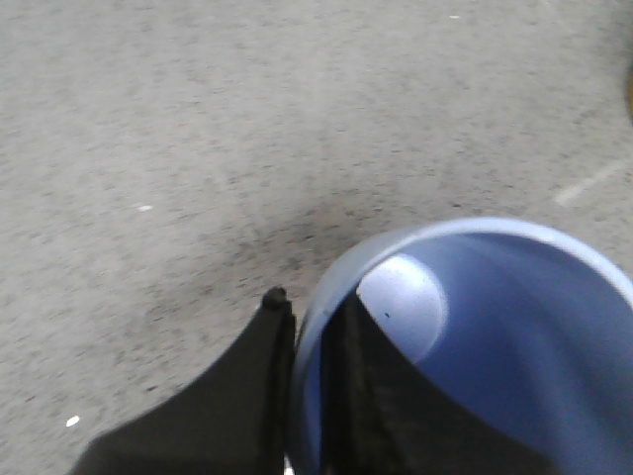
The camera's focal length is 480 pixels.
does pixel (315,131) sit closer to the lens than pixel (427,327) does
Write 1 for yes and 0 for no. 0
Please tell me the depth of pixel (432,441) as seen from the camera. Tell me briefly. 2.4 inches from the camera.
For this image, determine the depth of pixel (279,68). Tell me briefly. About 11.9 inches from the camera.
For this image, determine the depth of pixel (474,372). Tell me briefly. 6.3 inches, roughly.
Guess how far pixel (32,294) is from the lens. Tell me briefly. I'd say 10.8 inches.
